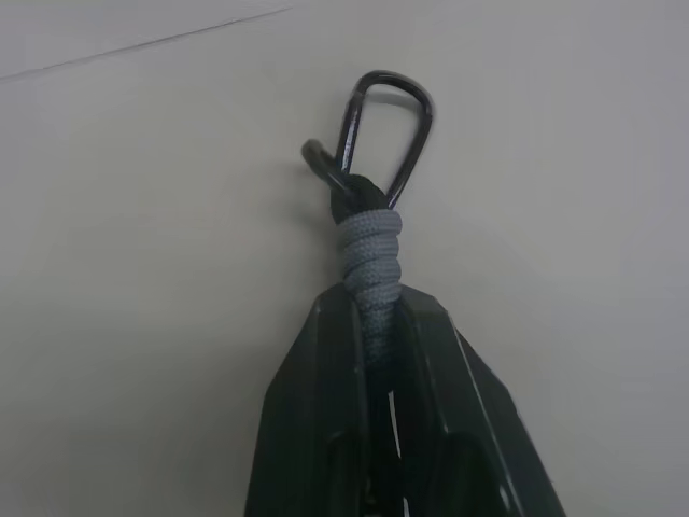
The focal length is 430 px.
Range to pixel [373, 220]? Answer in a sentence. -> In this image, the depth of pixel [373, 220] is roughly 8.7 cm.
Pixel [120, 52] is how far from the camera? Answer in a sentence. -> Pixel [120, 52] lies at roughly 13.9 cm from the camera.
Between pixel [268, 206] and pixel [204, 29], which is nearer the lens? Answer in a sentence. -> From the camera's viewpoint, the closer of pixel [204, 29] and pixel [268, 206] is pixel [268, 206].
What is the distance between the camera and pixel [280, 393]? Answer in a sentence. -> Pixel [280, 393] is at a depth of 6.4 cm.
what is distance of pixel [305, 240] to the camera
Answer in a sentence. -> The scene depth at pixel [305, 240] is 10.9 cm.
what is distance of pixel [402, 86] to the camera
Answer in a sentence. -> Pixel [402, 86] is at a depth of 10.8 cm.
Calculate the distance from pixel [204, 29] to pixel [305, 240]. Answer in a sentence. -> The segment joining pixel [204, 29] and pixel [305, 240] has a length of 8.3 cm.
